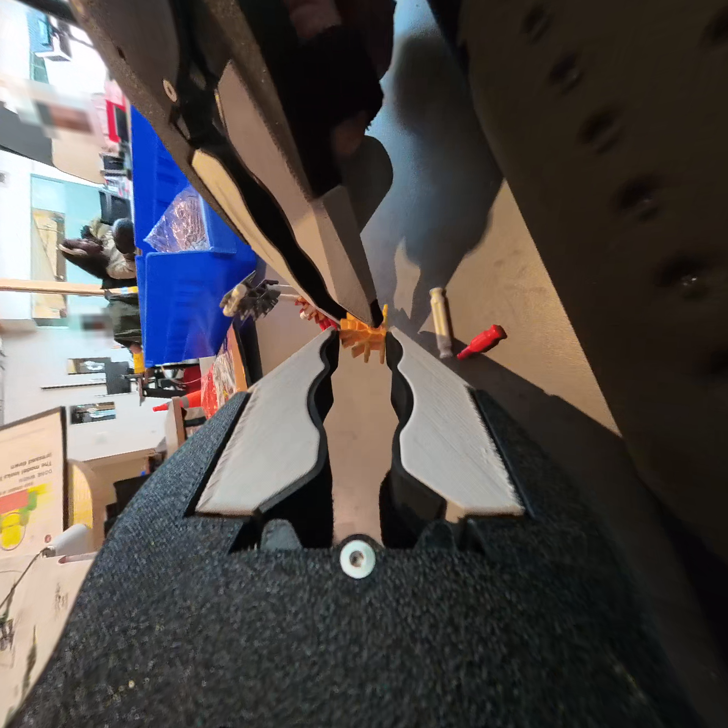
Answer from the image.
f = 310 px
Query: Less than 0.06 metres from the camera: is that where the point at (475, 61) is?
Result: Nope
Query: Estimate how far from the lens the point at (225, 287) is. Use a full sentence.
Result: The point at (225, 287) has a depth from the camera of 0.362 metres.
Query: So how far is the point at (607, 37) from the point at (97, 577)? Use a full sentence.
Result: The point at (97, 577) lies at a distance from the point at (607, 37) of about 0.163 metres.
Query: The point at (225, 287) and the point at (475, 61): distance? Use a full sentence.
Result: The actual distance between the point at (225, 287) and the point at (475, 61) is close to 0.324 metres.
